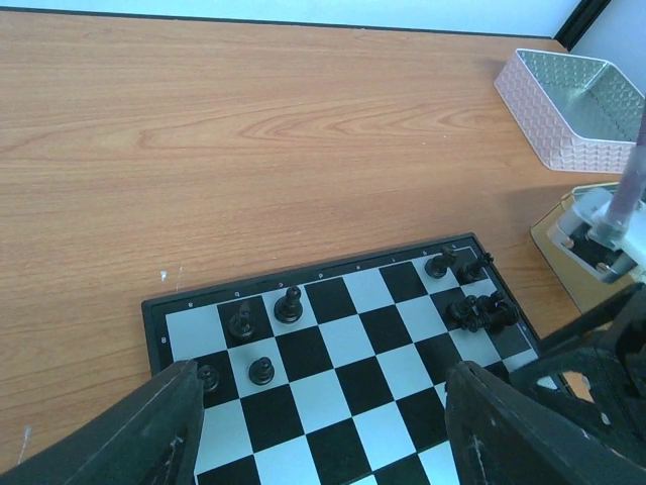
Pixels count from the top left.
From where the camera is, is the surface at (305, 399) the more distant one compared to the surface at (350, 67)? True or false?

False

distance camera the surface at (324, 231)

Maybe 341 millimeters.

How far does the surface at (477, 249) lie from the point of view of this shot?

Roughly 350 millimeters.

